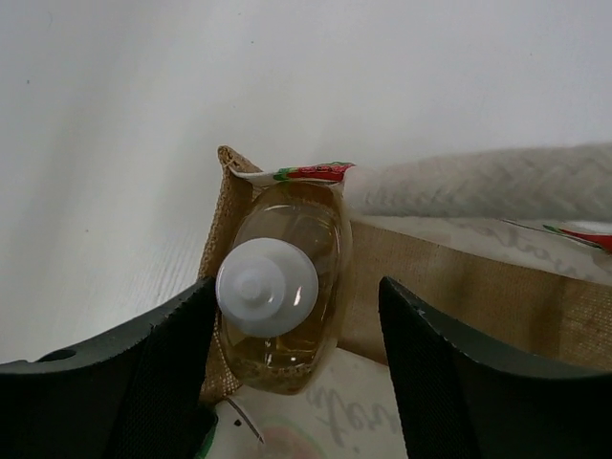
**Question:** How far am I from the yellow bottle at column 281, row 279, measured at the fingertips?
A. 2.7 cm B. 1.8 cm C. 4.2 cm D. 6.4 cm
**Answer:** C.

